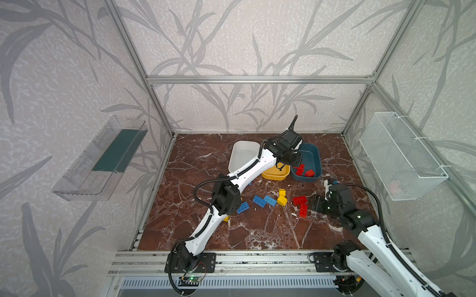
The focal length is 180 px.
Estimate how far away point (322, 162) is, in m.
1.086
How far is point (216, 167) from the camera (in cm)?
105.5
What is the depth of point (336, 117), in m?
1.188
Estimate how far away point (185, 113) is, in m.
1.149
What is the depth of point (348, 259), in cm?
62.6
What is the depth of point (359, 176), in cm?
103.4
